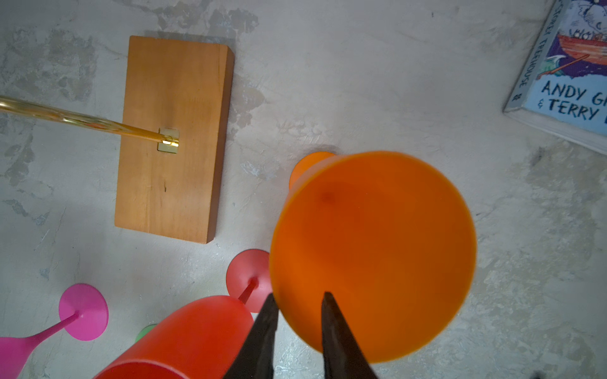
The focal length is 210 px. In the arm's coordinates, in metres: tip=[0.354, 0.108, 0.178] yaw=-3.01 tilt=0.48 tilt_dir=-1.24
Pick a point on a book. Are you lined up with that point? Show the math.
Book: at (551, 107)
Where the gripper would land: (301, 309)
Gap right in the image ~ 0.226 m
Gap up in the image ~ 0.124 m
Image right, in the arm's axes = (cos(yaw), sin(yaw)) = (cos(-3.01), sin(-3.01)) = (-0.991, -0.131)
Image up, in the arm's axes = (-sin(yaw), cos(yaw)) = (0.131, -0.991)
Move = gap right * image right + gap up * image up = 0.226 * (-0.991, -0.131) + 0.124 * (0.131, -0.991) = (-0.208, -0.152) m
Goal = tip + move = (0.354, 0.108) + (-0.208, -0.152) = (0.146, -0.044) m
Length of the move = sqrt((-0.208)**2 + (-0.152)**2) = 0.258 m
Lined up (within 0.02 m)? 0.258 >= 0.02, so no
